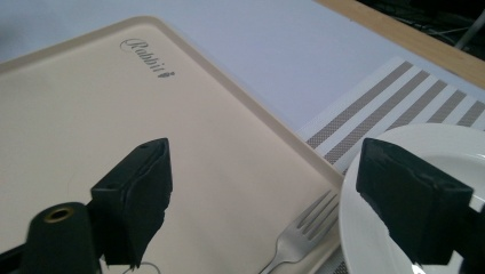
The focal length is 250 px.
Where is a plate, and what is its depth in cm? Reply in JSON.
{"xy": [448, 145], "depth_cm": 21.4}
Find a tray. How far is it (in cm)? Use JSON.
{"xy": [120, 88], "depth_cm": 28.9}
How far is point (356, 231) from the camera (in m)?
0.170
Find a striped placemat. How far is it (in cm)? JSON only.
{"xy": [402, 97], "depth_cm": 28.9}
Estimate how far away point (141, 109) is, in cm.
27.1
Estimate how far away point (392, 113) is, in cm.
27.4
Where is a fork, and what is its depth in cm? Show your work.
Pixel: (303, 233)
Edge pixels: (289, 225), (312, 248)
Size in pixels = sqrt((312 - 289)^2 + (248 - 225)^2) = 33 px
Real size: about 2.4 cm
Depth = focal length * real size / size in pixels = 250 * 2.4 / 33 = 18.2 cm
